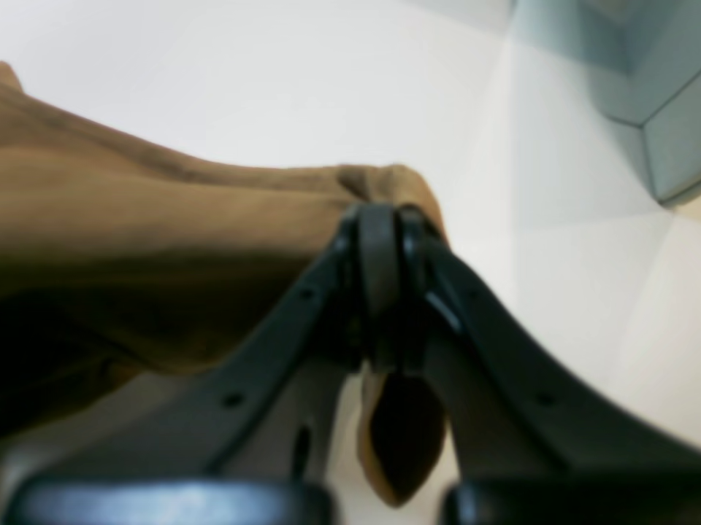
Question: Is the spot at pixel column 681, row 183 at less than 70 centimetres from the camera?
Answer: Yep

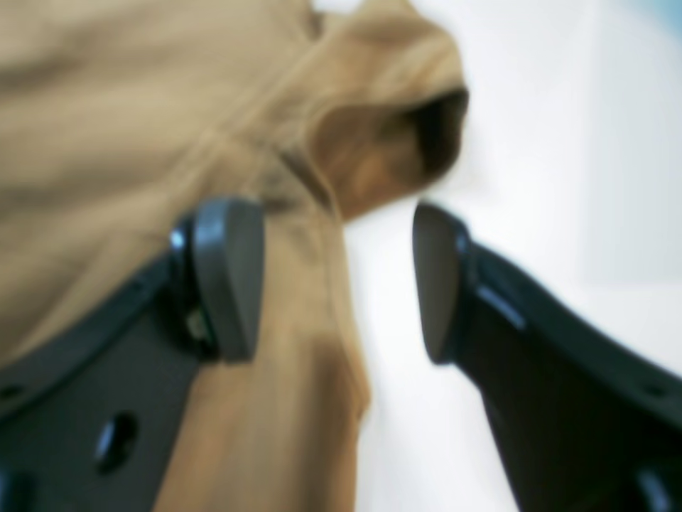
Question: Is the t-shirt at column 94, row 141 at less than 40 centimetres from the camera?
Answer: Yep

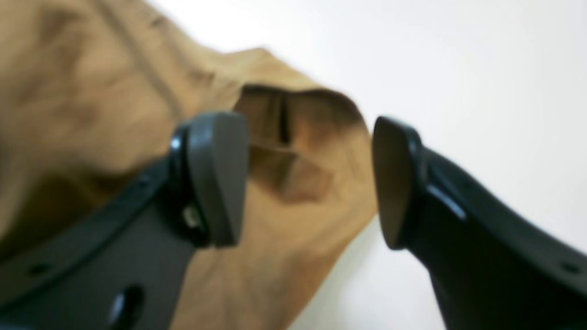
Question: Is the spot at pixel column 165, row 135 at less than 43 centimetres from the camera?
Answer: Yep

